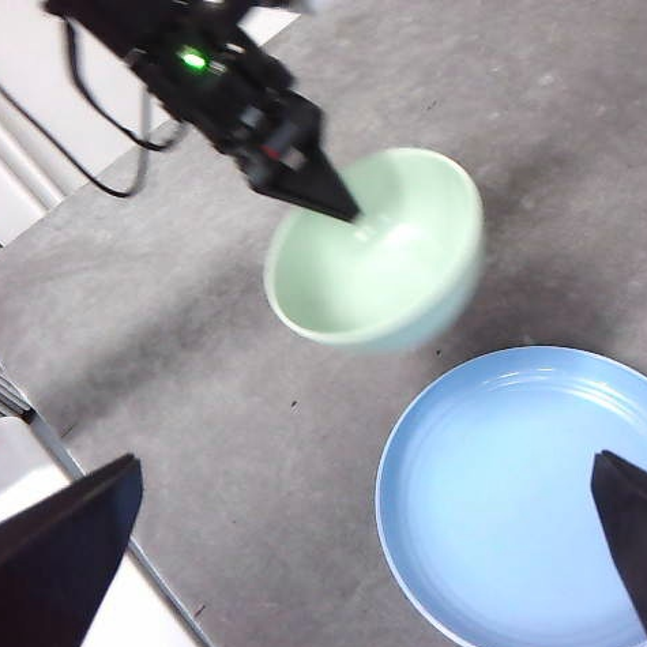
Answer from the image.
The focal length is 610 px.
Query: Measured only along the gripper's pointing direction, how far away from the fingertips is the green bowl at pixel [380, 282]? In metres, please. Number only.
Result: 0.300
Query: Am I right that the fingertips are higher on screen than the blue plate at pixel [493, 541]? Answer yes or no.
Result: Yes
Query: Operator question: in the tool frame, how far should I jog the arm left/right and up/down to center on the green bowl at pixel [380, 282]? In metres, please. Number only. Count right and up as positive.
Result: 0.010, -0.053
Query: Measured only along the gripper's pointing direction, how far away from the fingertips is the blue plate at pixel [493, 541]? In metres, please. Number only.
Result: 0.199
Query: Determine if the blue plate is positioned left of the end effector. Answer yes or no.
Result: No
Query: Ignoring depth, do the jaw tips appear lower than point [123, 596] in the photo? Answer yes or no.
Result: No
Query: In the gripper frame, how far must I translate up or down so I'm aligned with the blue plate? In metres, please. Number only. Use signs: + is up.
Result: -0.188
